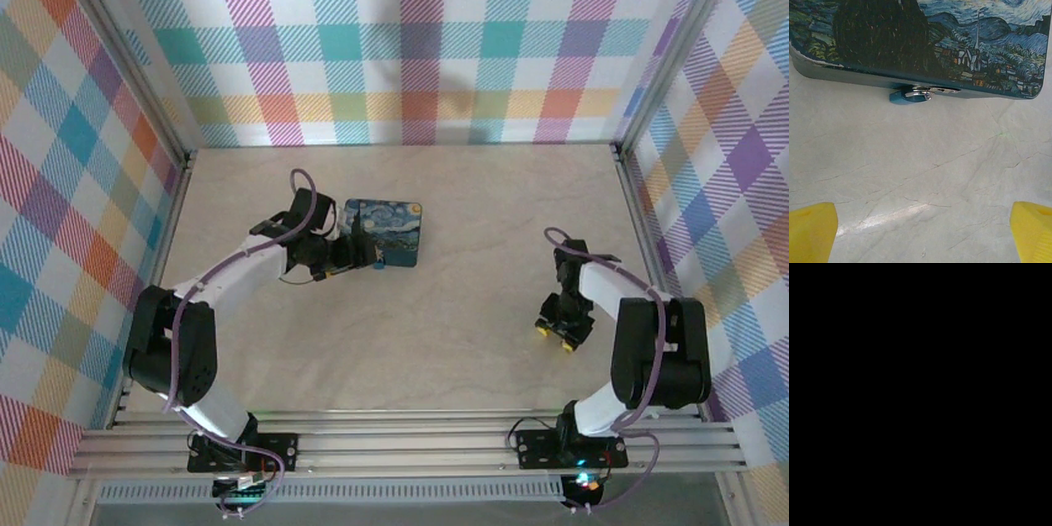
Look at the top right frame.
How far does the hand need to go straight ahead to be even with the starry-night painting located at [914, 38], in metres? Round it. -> Estimated 0.05 m.
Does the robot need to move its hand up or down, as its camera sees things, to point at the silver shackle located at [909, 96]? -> Move the hand up.
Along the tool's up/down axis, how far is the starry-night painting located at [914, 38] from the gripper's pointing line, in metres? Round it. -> Estimate: 0.07 m up.
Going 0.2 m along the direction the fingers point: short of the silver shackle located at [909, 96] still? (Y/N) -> N.
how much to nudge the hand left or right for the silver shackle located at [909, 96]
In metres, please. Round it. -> That's 0.01 m to the left.
